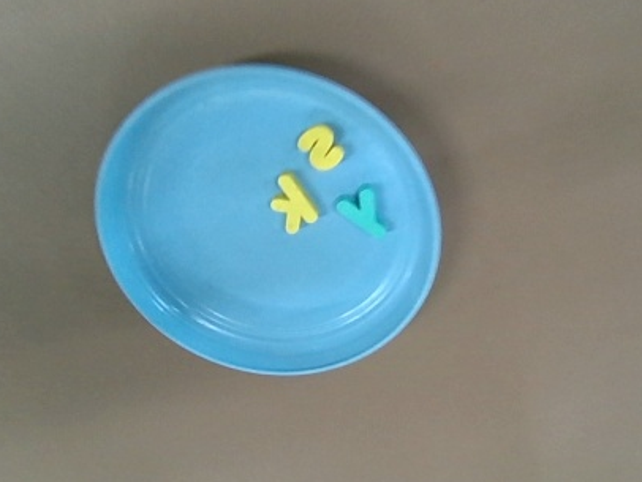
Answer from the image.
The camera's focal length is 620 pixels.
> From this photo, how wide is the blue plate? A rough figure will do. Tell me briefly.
From the image, the width of the blue plate is estimated at 19 centimetres.
